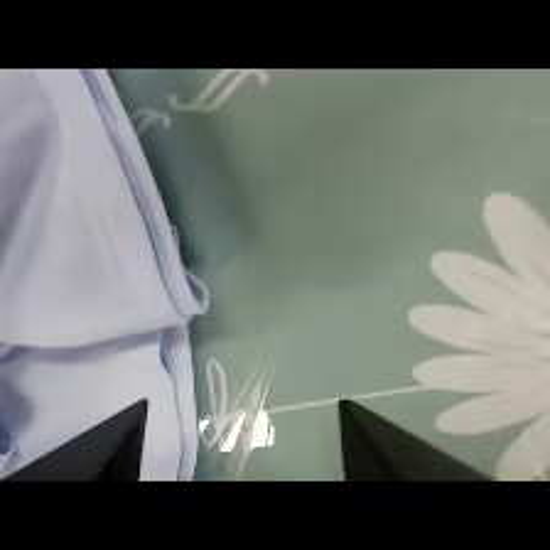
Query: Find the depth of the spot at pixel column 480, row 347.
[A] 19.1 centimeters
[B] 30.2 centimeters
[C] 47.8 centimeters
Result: [A] 19.1 centimeters
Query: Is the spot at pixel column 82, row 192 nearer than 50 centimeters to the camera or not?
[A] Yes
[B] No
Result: [A] Yes
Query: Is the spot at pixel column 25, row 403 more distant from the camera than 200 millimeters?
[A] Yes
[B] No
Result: [A] Yes
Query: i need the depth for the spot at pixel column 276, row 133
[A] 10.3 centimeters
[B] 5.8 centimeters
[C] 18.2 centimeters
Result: [C] 18.2 centimeters
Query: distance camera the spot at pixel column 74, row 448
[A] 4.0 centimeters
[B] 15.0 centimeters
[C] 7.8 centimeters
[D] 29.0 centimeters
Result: [B] 15.0 centimeters
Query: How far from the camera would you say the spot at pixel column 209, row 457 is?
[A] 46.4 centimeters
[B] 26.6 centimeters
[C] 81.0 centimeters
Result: [B] 26.6 centimeters
